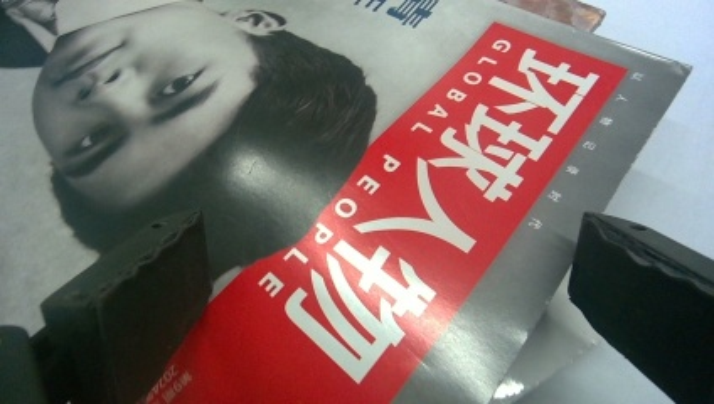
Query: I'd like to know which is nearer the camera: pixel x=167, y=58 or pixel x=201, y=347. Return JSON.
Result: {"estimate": "pixel x=201, y=347"}
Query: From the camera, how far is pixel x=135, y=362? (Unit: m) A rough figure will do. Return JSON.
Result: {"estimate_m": 0.06}
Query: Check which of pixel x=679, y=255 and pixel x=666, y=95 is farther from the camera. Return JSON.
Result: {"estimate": "pixel x=666, y=95"}
